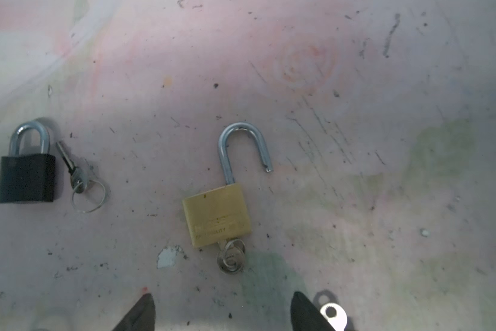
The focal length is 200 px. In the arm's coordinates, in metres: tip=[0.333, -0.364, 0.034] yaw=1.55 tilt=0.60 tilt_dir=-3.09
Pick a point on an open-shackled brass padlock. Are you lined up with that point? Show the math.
Open-shackled brass padlock: pixel (218, 217)
Where the gripper would land if lowered straight down: (220, 285)
Gap right in the image ≈ -0.001 m
Gap up in the image ≈ 0.036 m
Image right, in the arm's axes = (cos(yaw), sin(yaw)) = (cos(1.55), sin(1.55)) = (0.021, 1.000)
Image up, in the arm's axes = (-sin(yaw), cos(yaw)) = (-1.000, 0.021)
Move = gap right × image right + gap up × image up = -0.001 × (0.021, 1.000) + 0.036 × (-1.000, 0.021) = (-0.036, 0.000) m
Target = tip + move = (0.333, -0.364) + (-0.036, 0.000) = (0.297, -0.364) m
Length of the move = √((-0.036)² + 0.000²) = 0.036 m
Lined up (within 0.02 m)? 0.036 ≥ 0.02, so no
